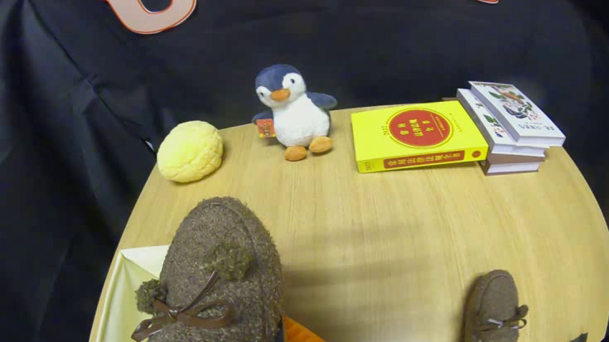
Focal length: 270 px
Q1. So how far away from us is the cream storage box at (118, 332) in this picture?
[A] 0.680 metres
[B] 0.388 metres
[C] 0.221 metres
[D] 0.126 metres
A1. [C] 0.221 metres

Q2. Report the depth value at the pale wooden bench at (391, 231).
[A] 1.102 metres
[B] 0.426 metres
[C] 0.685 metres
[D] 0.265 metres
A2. [B] 0.426 metres

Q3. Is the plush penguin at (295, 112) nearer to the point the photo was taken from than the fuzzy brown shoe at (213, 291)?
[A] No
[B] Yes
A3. [A] No

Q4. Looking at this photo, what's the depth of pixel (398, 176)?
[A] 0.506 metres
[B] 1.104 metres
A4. [A] 0.506 metres

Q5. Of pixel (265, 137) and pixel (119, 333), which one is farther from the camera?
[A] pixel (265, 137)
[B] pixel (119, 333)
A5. [A] pixel (265, 137)

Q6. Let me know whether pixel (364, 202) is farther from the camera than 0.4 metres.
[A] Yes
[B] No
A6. [A] Yes

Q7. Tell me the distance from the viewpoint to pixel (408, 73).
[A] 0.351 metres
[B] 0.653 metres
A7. [B] 0.653 metres

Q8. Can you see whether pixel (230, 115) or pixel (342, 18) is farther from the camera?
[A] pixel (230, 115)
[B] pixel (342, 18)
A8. [A] pixel (230, 115)

